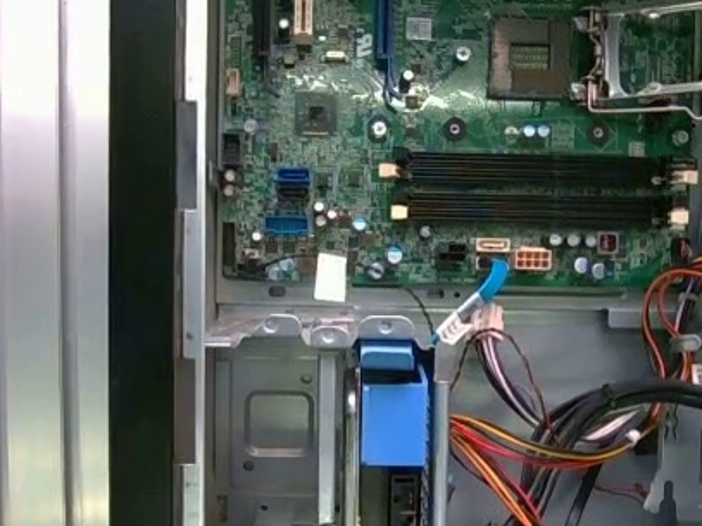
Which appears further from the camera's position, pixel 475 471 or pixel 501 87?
pixel 501 87

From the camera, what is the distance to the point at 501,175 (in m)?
0.352

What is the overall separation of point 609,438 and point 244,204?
8.67 inches

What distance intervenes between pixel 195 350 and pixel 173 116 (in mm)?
69

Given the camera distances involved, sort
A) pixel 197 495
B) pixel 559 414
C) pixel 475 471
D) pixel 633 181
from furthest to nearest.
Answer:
1. pixel 633 181
2. pixel 559 414
3. pixel 475 471
4. pixel 197 495

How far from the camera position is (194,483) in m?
0.201

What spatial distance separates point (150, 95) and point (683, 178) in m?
0.262

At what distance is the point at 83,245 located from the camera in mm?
371

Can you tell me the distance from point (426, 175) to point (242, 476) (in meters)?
0.188

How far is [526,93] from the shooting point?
1.164 ft

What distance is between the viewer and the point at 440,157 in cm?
35.1

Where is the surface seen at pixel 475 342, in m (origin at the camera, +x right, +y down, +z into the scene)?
(0.066, 0.042, 0.360)

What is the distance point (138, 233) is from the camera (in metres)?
0.198

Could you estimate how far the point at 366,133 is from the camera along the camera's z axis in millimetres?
357

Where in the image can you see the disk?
(392, 461)

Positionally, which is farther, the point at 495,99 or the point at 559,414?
the point at 495,99

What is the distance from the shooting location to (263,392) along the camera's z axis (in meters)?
0.366

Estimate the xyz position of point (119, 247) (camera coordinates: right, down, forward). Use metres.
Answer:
(-0.067, -0.004, 0.198)
